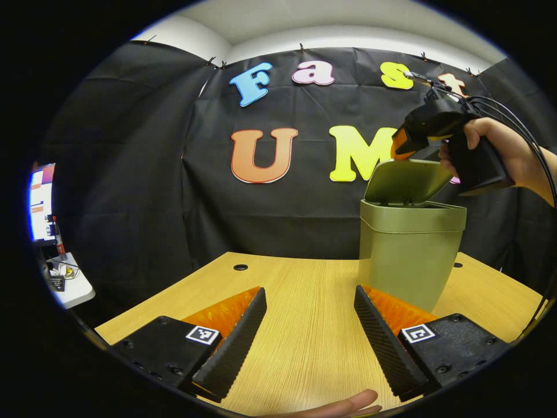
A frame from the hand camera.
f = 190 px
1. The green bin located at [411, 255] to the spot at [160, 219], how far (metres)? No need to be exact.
0.88 metres
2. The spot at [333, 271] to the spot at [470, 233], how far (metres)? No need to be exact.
0.73 metres
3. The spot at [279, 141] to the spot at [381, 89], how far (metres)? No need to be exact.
0.60 metres
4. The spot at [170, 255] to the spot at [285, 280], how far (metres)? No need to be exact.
0.59 metres
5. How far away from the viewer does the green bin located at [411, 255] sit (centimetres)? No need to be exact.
22 centimetres
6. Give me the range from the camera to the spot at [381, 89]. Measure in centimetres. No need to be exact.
62 centimetres
